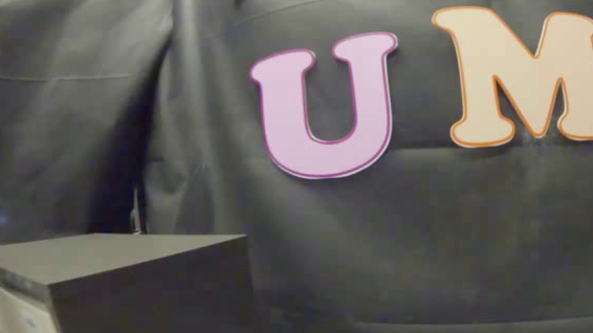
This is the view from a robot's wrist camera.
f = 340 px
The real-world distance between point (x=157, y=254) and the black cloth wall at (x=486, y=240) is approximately 19.6 in.
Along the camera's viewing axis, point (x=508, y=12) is 20.4 in out.
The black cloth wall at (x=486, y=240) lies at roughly 19.7 in from the camera.
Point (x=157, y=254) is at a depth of 13.3 in.
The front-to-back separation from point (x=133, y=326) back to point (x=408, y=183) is 11.8 in.
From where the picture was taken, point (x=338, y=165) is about 24.4 in away.
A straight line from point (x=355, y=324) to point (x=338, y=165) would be 13.7 in long.
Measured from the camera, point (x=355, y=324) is 22.9 in away.
